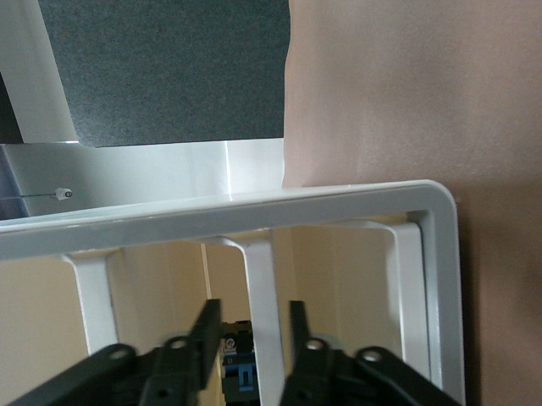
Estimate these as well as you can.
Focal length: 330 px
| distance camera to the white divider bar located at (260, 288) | 13.7 cm |
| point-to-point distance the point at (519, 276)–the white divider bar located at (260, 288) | 9.9 cm |
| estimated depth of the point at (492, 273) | 13.4 cm |
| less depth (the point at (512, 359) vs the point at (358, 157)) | the point at (512, 359) |
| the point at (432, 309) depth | 14.5 cm |
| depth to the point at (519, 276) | 12.2 cm |
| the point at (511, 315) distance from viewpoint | 12.7 cm |
